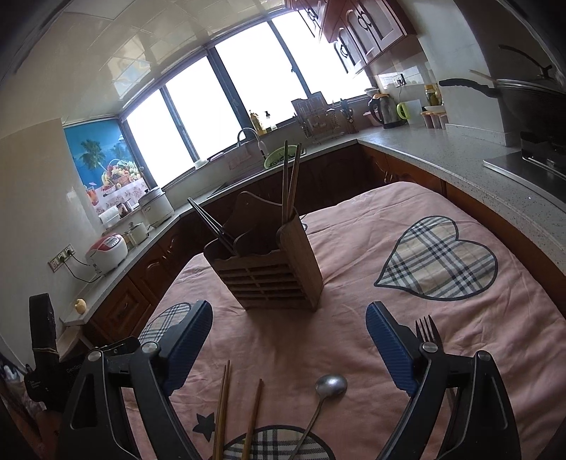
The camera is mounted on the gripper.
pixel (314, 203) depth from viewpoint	1.5 metres
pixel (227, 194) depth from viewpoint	1.4 metres
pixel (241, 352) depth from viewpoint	0.3 metres
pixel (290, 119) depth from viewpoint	1.7 metres
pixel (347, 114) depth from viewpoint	1.5 metres
